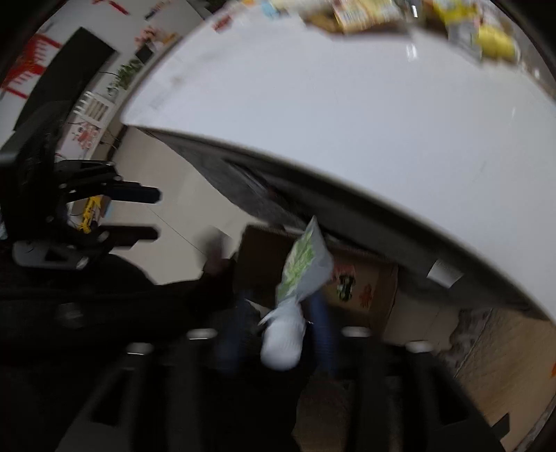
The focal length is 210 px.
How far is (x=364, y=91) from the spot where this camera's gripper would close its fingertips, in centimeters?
16.9

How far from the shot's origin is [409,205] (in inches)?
4.38

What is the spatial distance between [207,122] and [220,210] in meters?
0.94

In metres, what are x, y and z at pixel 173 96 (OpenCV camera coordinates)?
(-0.152, -0.203, 0.223)

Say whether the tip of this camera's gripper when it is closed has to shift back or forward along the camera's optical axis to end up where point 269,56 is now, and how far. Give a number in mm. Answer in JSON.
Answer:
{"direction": "forward", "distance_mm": 46}

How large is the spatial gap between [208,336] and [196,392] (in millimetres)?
29

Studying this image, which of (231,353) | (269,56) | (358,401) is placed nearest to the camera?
(358,401)

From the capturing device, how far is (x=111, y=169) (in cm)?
14.6

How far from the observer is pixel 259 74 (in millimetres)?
172

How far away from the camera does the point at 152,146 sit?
4.786ft

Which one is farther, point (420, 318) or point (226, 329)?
point (420, 318)

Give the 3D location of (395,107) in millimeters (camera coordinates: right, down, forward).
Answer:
(86, -100, 122)

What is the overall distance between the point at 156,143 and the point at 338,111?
1.84 meters

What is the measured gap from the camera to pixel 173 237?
117.6 cm

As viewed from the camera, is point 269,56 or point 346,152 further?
point 269,56

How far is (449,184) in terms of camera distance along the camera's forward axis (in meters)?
0.10

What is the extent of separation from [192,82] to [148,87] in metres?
0.18

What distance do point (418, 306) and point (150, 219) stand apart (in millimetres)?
1626

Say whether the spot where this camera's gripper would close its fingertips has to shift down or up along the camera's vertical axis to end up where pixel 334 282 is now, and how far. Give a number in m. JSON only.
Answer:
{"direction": "down", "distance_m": 0.117}

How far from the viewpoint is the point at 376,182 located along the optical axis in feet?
0.39

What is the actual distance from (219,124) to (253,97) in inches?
1.65

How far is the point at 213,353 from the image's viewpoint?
67mm

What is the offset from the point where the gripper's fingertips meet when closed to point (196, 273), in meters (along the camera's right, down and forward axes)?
(-0.467, 0.145, 0.962)

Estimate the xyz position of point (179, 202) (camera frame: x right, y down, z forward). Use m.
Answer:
(-0.629, -0.228, 1.203)

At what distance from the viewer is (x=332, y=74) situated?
144 millimetres

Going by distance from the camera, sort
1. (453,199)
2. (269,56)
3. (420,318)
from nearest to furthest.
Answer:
(453,199)
(269,56)
(420,318)
